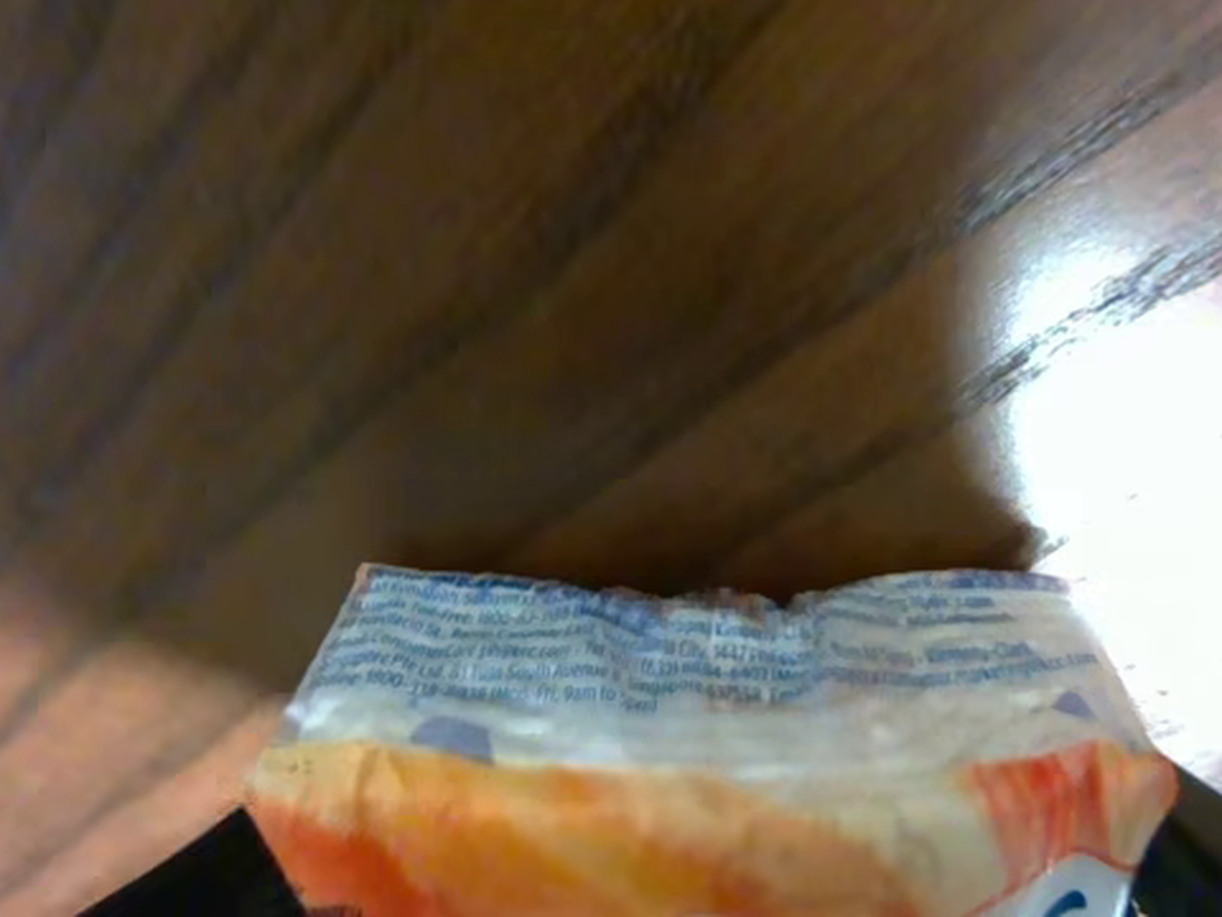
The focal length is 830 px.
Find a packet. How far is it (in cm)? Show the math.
Location: (706, 742)
Edge pixels: (286, 741), (1149, 741)
Size in the image = 1149 - 286 = 863 px
True size: about 6.7 cm
Depth = focal length * true size / size in the image = 830 * 6.7 / 863 = 6.4 cm
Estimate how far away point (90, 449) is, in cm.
7.2
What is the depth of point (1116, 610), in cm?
8.4
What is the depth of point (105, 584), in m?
0.081
